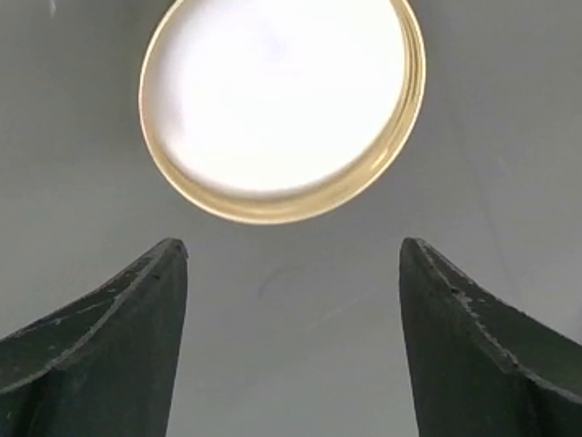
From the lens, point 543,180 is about 245 mm away.
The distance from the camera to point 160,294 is 120 mm.
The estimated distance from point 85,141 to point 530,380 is 145 mm.
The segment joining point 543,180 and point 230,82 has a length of 134 mm.
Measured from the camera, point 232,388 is 257 mm away.
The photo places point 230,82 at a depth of 182 mm.
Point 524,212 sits 252 mm from the camera.
